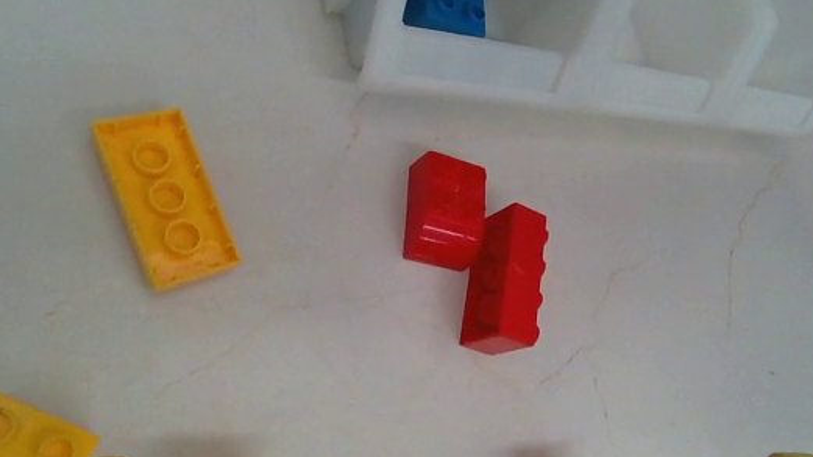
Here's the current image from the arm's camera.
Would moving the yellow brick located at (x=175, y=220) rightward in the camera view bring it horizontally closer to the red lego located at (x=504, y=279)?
yes
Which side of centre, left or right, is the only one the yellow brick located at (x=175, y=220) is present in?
left
